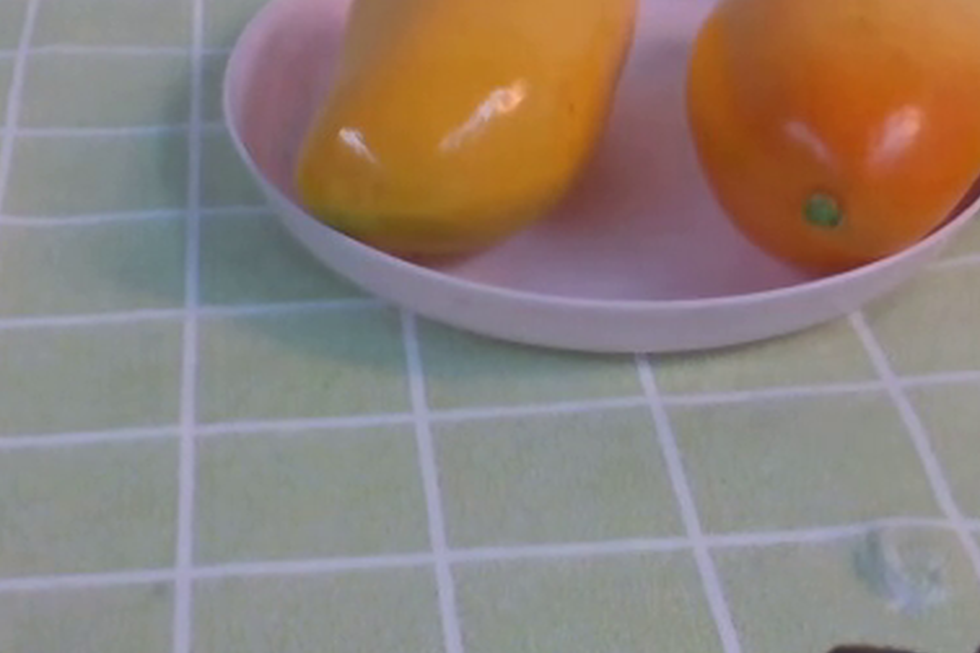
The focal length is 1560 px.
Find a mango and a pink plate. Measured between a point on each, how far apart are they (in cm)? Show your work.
Mango: at (491, 22), depth ≈ 33.6 cm
Pink plate: at (636, 268), depth ≈ 35.6 cm
Offset in the image plane ≈ 6.2 cm
Depth offset = 35.6 - 33.6 = 2.0 cm
Total distance = √(offset in the image plane² + depth offset²) = √(6.2² + 2.0²) = 6.5 cm
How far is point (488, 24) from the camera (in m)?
0.335
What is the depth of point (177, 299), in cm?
35.8
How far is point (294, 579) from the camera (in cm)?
29.2
